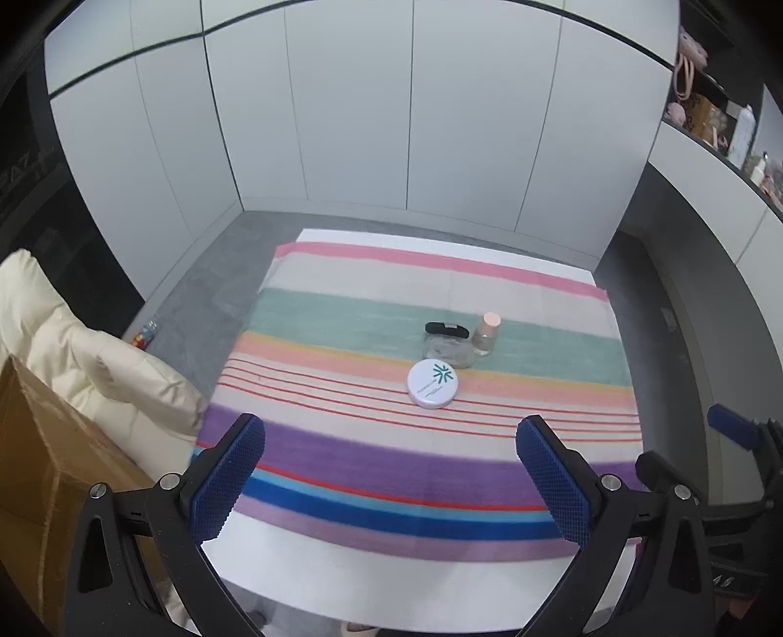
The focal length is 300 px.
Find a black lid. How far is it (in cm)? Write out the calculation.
Position in the image: (447, 330)
Opposite edges: (424, 326), (469, 332)
Apparent size = √((469 - 424)² + (332 - 326)²) = 45 px
Real size ≈ 5.1 cm
Depth = focal length × real size / apparent size = 300 × 5.1 / 45 = 34.0 cm
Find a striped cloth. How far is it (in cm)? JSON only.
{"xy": [343, 441], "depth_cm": 29.6}
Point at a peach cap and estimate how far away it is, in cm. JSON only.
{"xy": [491, 320], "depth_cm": 31.7}
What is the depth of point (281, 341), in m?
0.368
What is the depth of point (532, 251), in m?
1.188
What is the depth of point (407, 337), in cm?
37.4
